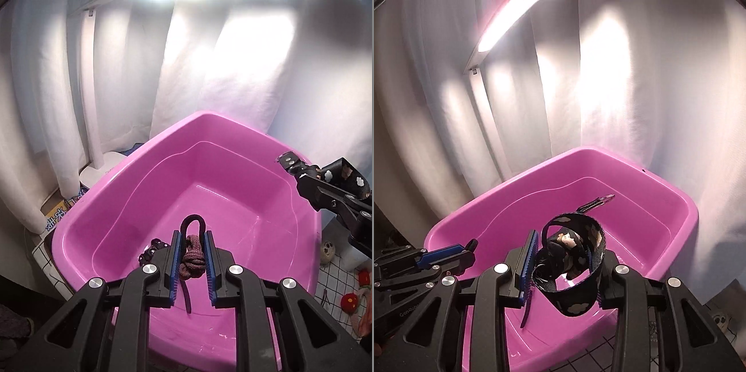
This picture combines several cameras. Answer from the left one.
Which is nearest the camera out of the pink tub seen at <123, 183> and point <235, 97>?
pink tub seen at <123, 183>

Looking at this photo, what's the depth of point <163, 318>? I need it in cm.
22.7

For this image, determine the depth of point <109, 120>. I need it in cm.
36.1

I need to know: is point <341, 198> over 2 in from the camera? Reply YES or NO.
YES

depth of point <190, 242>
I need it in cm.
12.0

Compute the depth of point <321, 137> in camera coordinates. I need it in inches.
9.7

